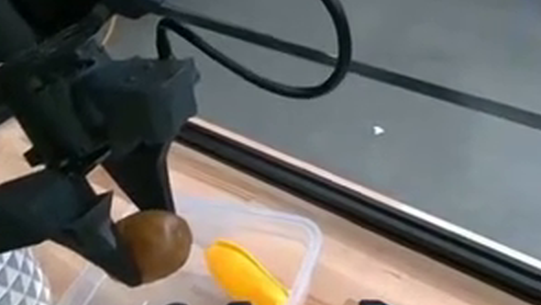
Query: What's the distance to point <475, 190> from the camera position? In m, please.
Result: Around 1.768 m.
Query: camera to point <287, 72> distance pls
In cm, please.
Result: The depth is 240.7 cm.
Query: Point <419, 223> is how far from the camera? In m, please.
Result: Roughly 0.503 m.
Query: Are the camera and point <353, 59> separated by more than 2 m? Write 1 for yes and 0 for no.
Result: 1
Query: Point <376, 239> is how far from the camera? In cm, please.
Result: 51.7 cm.
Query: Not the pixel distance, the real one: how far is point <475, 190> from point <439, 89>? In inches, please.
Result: Roughly 21.2 in.
